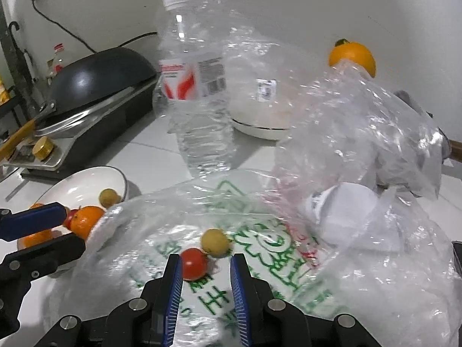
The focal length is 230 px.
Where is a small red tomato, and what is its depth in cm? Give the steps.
Pixel: (193, 258)
Opposite edges: (192, 247), (196, 280)
Size in pixels = sqrt((196 - 192)^2 + (280 - 247)^2) = 33 px
Real size ≈ 2.8 cm
Distance = focal length * real size / size in pixels = 230 * 2.8 / 33 = 19.5 cm
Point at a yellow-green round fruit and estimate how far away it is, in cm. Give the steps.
Pixel: (214, 241)
Opposite edges: (204, 232), (226, 253)
Size in pixels = sqrt((226 - 204)^2 + (253 - 232)^2) = 30 px
Real size ≈ 2.7 cm
Distance = focal length * real size / size in pixels = 230 * 2.7 / 30 = 20.7 cm
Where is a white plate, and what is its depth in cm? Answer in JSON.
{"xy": [80, 189], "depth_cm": 31.8}
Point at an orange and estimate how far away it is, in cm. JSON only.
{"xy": [344, 49], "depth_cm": 30.2}
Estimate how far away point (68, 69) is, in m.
0.402
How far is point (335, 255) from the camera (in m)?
0.156
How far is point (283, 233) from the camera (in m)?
0.211
